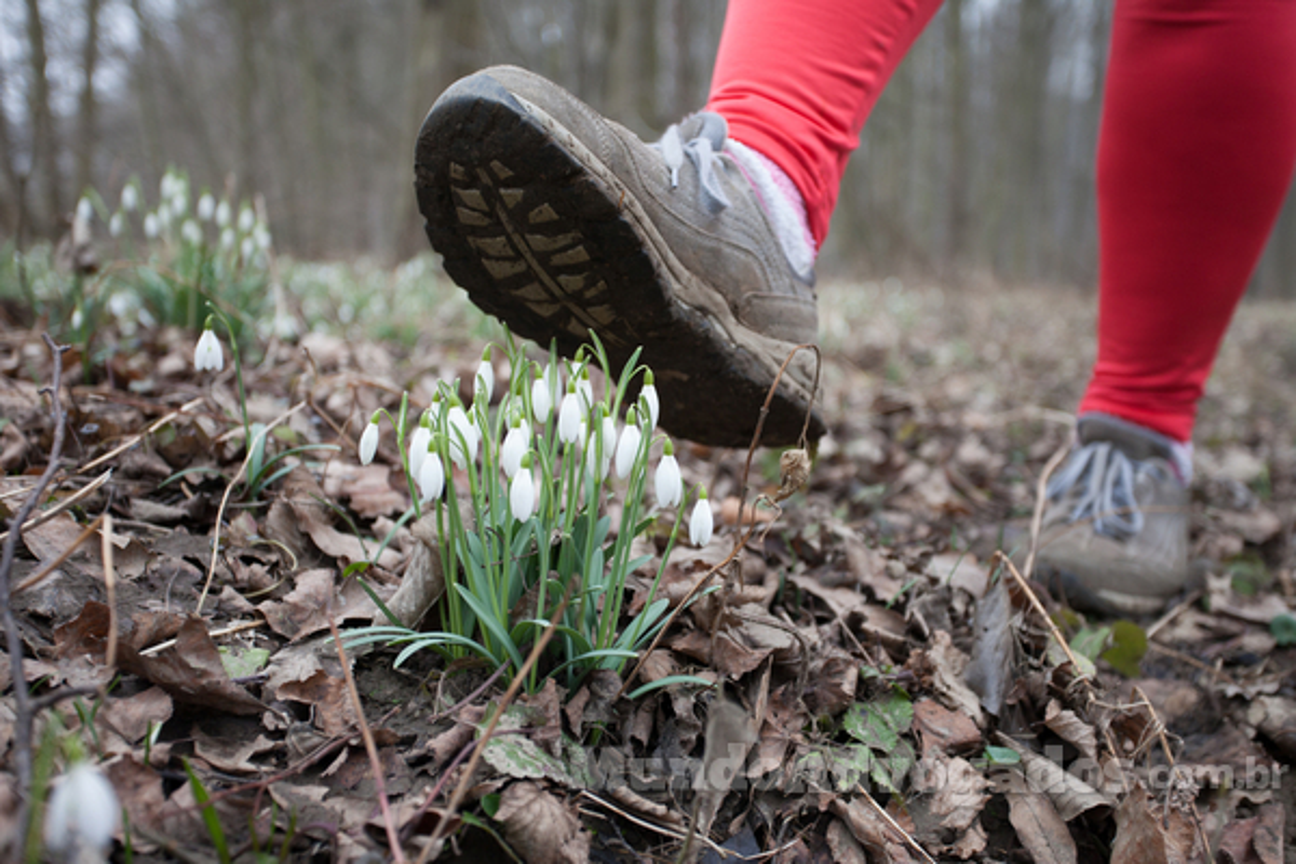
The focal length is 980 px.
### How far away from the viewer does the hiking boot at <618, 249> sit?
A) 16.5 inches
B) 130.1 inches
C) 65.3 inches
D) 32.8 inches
A)

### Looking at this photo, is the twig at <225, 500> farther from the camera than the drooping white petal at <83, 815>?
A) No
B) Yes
B)

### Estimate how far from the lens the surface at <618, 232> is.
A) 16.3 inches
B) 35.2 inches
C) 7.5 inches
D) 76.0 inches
A)

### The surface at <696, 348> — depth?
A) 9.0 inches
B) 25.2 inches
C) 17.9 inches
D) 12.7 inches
C)

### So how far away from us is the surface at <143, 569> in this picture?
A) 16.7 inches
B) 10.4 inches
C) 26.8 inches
A)

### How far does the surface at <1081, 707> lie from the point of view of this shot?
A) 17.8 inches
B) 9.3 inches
A)

